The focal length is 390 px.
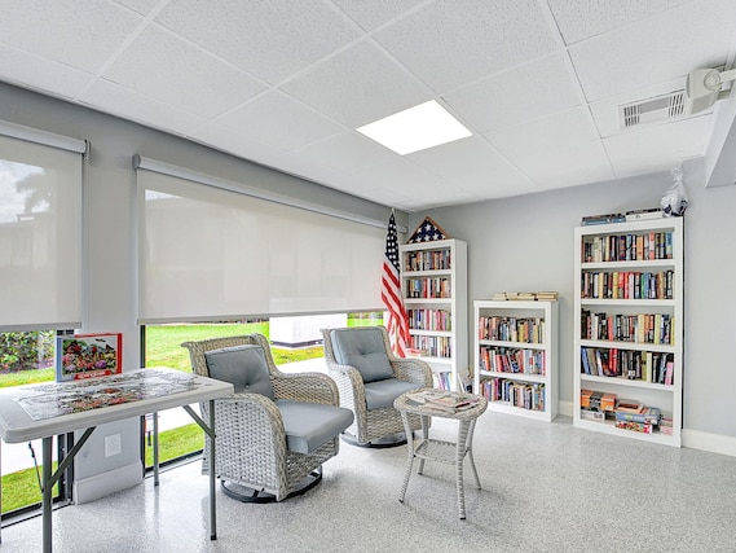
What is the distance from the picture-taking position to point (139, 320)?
106 inches

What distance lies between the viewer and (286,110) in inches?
97.0

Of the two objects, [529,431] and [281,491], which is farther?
[529,431]

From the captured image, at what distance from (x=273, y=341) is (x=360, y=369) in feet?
3.31

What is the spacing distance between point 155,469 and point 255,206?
7.08 feet

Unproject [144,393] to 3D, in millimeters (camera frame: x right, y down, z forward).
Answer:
(-1119, 581, 1935)

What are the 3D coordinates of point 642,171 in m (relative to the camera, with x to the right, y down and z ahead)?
(2.55, -0.98, 3.69)

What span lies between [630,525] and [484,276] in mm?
2929

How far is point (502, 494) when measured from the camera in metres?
2.58

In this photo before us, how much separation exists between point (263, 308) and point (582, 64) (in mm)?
2895

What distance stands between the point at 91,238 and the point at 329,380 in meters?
1.91

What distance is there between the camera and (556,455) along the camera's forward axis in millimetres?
3218

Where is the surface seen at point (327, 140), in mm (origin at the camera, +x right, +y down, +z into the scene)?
(-304, -1018, 2927)

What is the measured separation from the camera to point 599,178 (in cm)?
386

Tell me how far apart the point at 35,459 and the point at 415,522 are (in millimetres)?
2145

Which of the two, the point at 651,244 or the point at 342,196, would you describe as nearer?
the point at 651,244

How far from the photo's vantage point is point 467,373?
4.68 metres

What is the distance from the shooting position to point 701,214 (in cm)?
346

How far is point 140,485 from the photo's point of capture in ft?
8.78

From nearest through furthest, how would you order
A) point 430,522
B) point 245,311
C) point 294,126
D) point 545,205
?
1. point 430,522
2. point 294,126
3. point 245,311
4. point 545,205

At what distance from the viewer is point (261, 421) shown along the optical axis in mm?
2396

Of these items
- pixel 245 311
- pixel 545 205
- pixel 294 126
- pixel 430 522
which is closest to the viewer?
pixel 430 522

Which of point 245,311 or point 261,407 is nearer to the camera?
point 261,407
